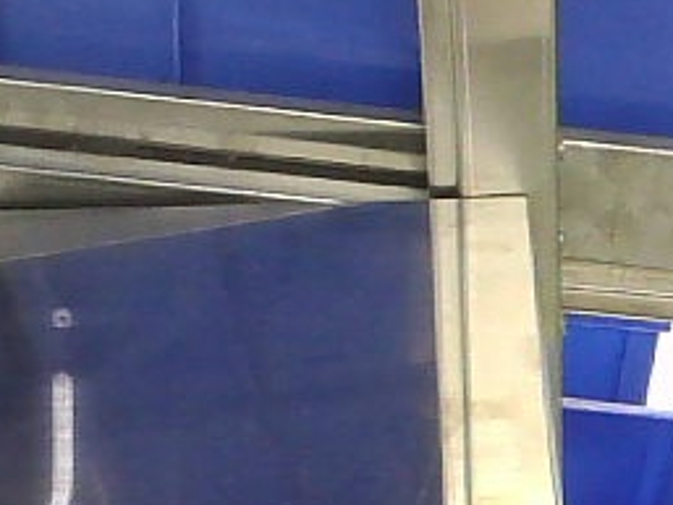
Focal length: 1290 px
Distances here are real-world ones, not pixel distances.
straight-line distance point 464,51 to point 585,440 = 69.4 centimetres.
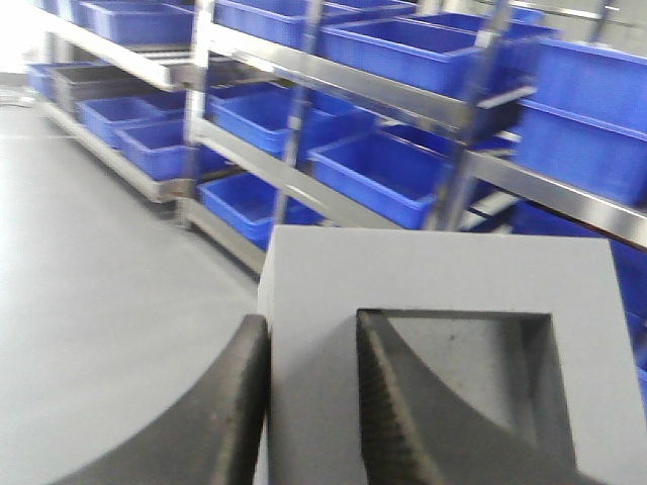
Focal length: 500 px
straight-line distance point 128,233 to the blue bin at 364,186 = 129.4 centimetres.
